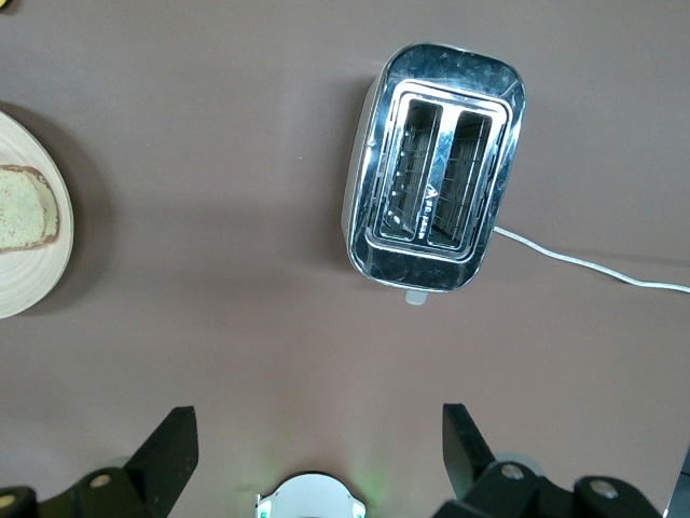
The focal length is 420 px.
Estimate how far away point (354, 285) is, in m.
0.64
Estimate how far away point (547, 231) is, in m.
0.64
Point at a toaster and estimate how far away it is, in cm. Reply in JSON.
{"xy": [444, 107], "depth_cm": 41.0}
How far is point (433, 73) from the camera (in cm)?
40.0
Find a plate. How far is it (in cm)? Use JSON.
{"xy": [29, 272], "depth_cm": 58.0}
